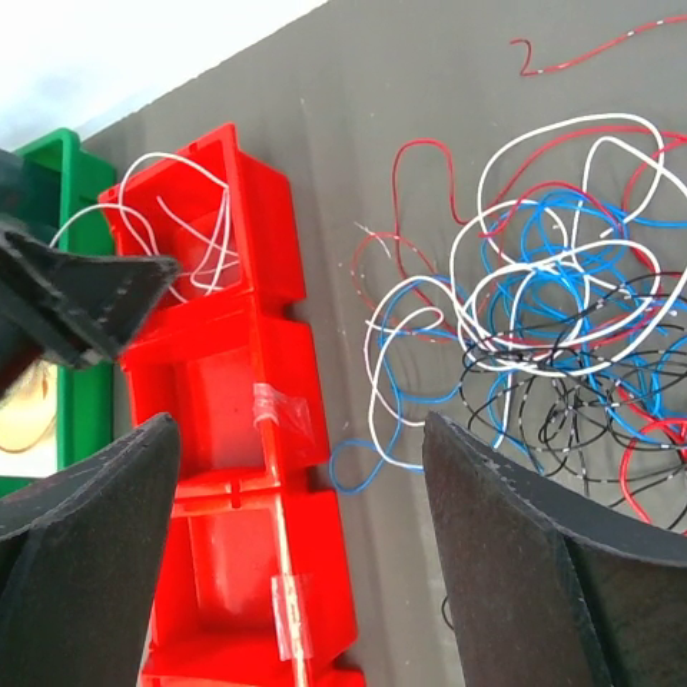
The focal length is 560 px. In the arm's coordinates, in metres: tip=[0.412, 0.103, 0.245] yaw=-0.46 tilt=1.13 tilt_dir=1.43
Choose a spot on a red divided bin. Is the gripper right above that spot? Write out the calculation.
Red divided bin: pixel (252, 608)
Spot straight below the gripper: (511, 432)
Gap right in the picture ≈ -0.199 m
Gap up in the picture ≈ -0.133 m
Picture right, in the arm's axes = (cos(yaw), sin(yaw)) = (cos(-0.46), sin(-0.46)) = (0.896, -0.444)
Picture up, in the arm's axes = (-sin(yaw), cos(yaw)) = (0.444, 0.896)
Move = gap right * picture right + gap up * picture up = -0.199 * (0.896, -0.444) + (-0.133) * (0.444, 0.896) = (-0.237, -0.031) m
New position = tip + move = (0.412, 0.103) + (-0.237, -0.031) = (0.175, 0.072) m
Length of the move = sqrt((-0.237)^2 + (-0.031)^2) = 0.239 m
Lined up (within 0.02 m)? 0.239 >= 0.02, so no
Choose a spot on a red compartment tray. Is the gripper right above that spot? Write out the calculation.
Red compartment tray: pixel (195, 372)
Spot straight below the gripper: (511, 432)
Gap right in the picture ≈ -0.257 m
Gap up in the picture ≈ 0.051 m
Picture right, in the arm's axes = (cos(yaw), sin(yaw)) = (cos(-0.46), sin(-0.46)) = (0.896, -0.444)
Picture up, in the arm's axes = (-sin(yaw), cos(yaw)) = (0.444, 0.896)
Move = gap right * picture right + gap up * picture up = -0.257 * (0.896, -0.444) + 0.051 * (0.444, 0.896) = (-0.208, 0.160) m
New position = tip + move = (0.412, 0.103) + (-0.208, 0.160) = (0.204, 0.263) m
Length of the move = sqrt((-0.208)^2 + 0.160^2) = 0.262 m
Lined up (within 0.02 m)? 0.262 >= 0.02, so no
